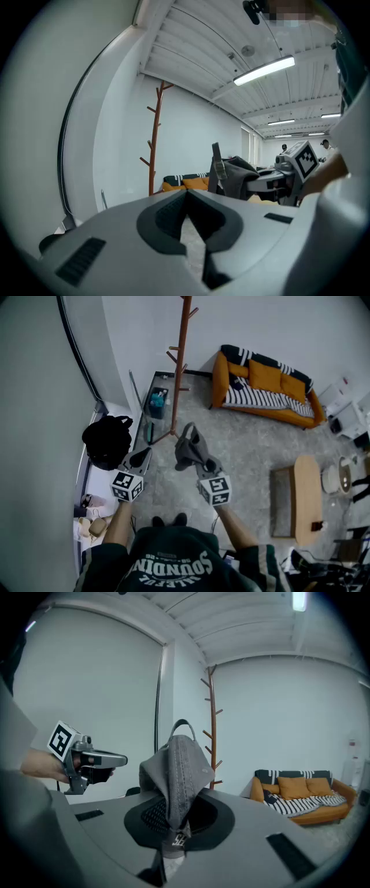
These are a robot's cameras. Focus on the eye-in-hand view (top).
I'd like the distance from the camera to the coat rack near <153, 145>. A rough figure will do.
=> 2 feet
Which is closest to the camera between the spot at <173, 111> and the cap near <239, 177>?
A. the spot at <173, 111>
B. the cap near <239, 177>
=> B.
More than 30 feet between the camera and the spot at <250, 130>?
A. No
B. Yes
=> A.
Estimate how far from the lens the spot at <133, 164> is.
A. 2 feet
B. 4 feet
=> B.
